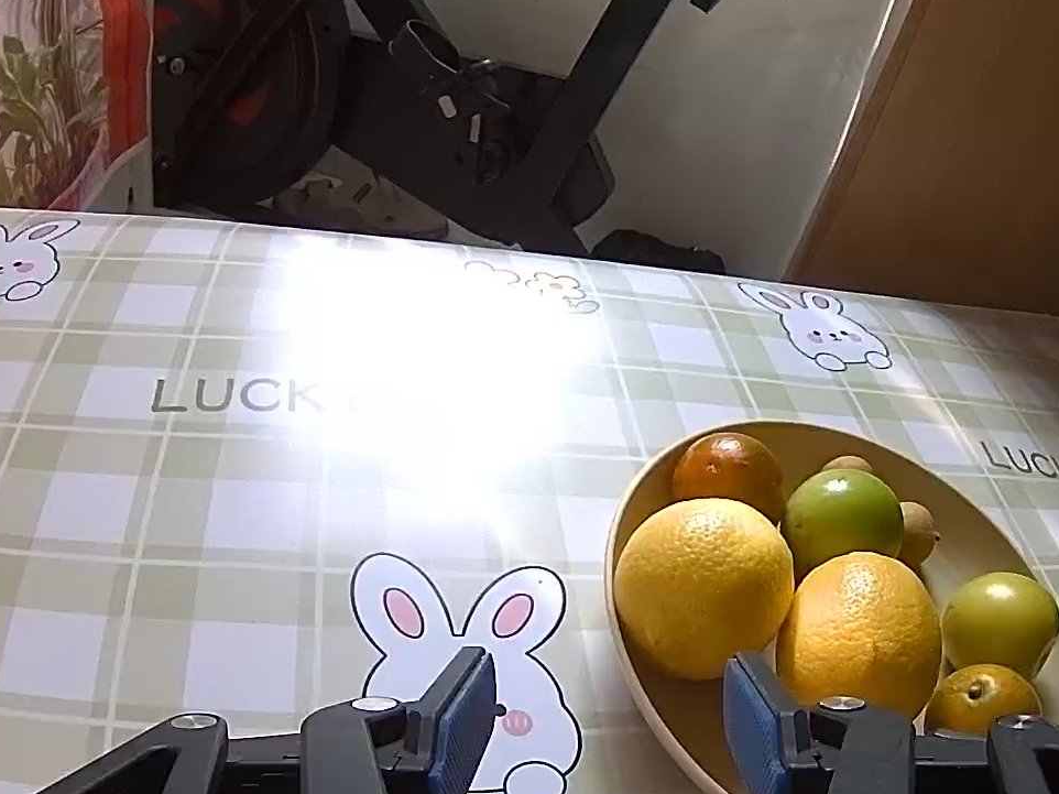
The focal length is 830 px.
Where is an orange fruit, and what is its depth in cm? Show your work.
Pixel: (722, 467)
Edges: (679, 460), (783, 483)
Span in pixels = sqrt((783 - 679)^2 + (483 - 460)^2) = 107 px
True span ≈ 3.8 cm
Depth = focal length * true span / span in pixels = 830 * 3.8 / 107 = 29.5 cm
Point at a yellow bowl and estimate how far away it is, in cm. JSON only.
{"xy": [662, 700], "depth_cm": 25.0}
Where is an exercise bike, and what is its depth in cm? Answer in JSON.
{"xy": [264, 79], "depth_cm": 97.6}
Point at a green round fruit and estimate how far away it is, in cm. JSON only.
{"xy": [844, 511], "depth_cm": 28.4}
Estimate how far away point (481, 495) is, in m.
0.31
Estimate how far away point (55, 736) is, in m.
0.19
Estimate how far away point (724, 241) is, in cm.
136.4
